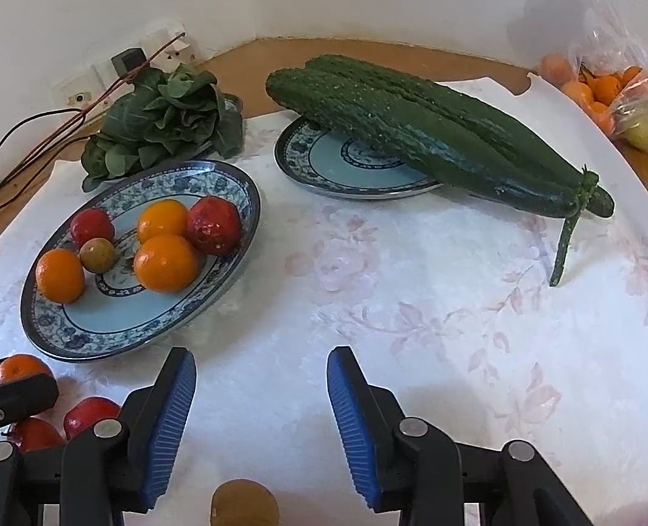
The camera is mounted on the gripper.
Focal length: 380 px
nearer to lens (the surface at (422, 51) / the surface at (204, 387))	surface at (204, 387)
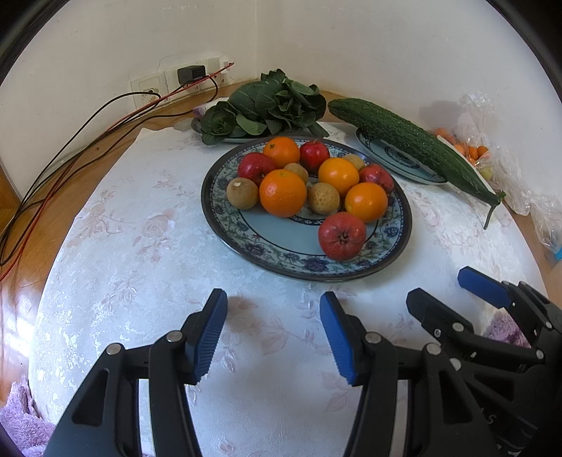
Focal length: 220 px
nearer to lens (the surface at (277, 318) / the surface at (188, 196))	surface at (277, 318)
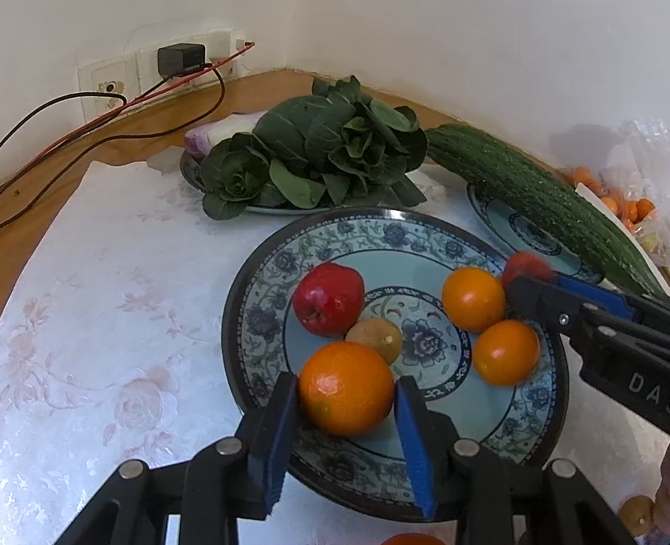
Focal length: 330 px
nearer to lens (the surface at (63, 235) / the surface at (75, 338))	surface at (75, 338)
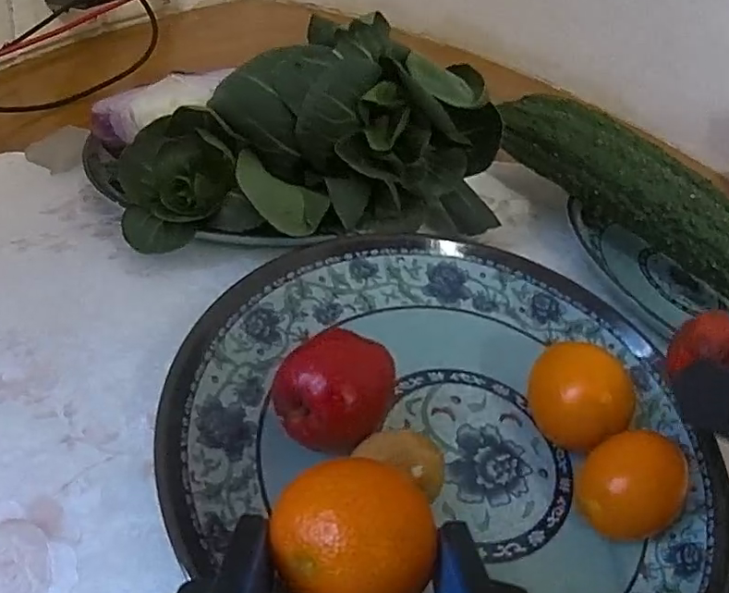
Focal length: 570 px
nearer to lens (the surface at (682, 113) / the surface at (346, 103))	surface at (346, 103)
